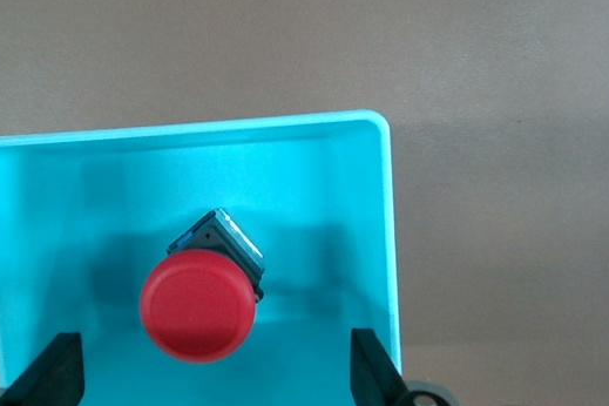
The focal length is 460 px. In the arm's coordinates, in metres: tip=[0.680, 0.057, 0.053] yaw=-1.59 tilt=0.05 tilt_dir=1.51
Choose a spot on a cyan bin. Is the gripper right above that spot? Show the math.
Cyan bin: pixel (178, 132)
Going straight down, the gripper lands at: (219, 341)
Error right in the picture ≈ -0.012 m
Error up in the picture ≈ 0.076 m
Picture right, in the arm's axes = (cos(yaw), sin(yaw)) = (cos(-1.59), sin(-1.59)) = (-0.019, -1.000)
Picture up, in the arm's axes = (-sin(yaw), cos(yaw)) = (1.000, -0.019)
Move = error right × picture right + error up × picture up = -0.012 × (-0.019, -1.000) + 0.076 × (1.000, -0.019) = (0.076, 0.011) m
New position = tip + move = (0.680, 0.057) + (0.076, 0.011) = (0.756, 0.068) m
Length of the move = √(0.076² + 0.011²) = 0.077 m
Lined up (within 0.02 m)? 0.077 ≥ 0.02, so no
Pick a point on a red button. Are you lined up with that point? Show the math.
Red button: pixel (198, 305)
Going straight down, the gripper lands at: (219, 341)
Error right in the picture ≈ -0.005 m
Error up in the picture ≈ 0.019 m
Picture right, in the arm's axes = (cos(yaw), sin(yaw)) = (cos(-1.59), sin(-1.59)) = (-0.019, -1.000)
Picture up, in the arm's axes = (-sin(yaw), cos(yaw)) = (1.000, -0.019)
Move = error right × picture right + error up × picture up = -0.005 × (-0.019, -1.000) + 0.019 × (1.000, -0.019) = (0.019, 0.005) m
New position = tip + move = (0.680, 0.057) + (0.019, 0.005) = (0.699, 0.062) m
Length of the move = √(0.019² + 0.005²) = 0.01965 m
Lined up (within 0.02 m)? 0.01965 < 0.02, so yes
